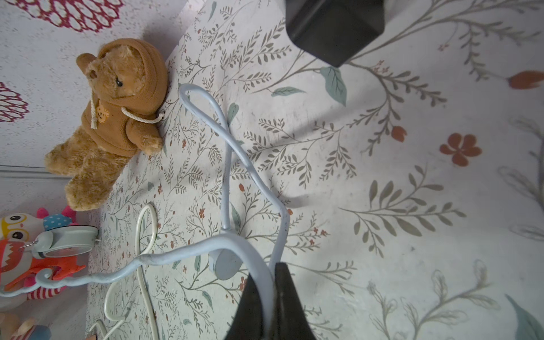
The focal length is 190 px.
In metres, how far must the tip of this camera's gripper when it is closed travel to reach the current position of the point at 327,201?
0.080

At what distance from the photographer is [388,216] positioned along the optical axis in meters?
0.128

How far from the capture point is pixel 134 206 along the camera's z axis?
0.434 meters

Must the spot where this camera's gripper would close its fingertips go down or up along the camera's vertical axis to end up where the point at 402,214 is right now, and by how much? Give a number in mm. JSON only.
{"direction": "up", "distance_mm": 22}

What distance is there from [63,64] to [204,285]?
1.653 ft

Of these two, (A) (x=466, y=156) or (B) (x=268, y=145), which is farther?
(B) (x=268, y=145)

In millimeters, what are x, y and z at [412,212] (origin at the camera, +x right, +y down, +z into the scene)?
(91, 27, 121)

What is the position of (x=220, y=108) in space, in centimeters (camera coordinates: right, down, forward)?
(-6.4, -7.0, 24.7)

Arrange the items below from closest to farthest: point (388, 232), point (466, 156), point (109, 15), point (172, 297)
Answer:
point (466, 156), point (388, 232), point (172, 297), point (109, 15)

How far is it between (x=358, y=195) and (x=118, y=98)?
0.383 meters

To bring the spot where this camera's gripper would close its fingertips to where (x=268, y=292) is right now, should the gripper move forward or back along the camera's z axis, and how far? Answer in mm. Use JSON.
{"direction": "back", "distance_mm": 22}

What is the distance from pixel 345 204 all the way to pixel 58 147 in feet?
1.763

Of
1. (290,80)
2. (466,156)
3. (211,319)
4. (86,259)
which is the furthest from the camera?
(86,259)

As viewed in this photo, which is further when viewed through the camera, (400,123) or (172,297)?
(172,297)

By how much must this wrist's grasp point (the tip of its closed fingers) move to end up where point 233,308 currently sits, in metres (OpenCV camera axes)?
(-0.041, 0.098, 0.118)

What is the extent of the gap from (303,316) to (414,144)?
11.8cm

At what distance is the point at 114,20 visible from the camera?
0.340 m

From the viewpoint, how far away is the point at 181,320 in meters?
0.278

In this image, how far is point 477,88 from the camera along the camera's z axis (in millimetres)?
106

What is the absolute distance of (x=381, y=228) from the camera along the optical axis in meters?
0.130

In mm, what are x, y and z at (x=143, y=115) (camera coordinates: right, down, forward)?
(-234, -88, 352)

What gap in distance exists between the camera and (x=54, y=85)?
1.419 ft

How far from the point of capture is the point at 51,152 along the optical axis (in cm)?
37.4

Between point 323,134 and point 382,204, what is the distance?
6.7 cm

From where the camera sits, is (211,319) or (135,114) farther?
(135,114)

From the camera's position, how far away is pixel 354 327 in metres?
0.136

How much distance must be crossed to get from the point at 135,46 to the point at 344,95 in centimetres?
33.5
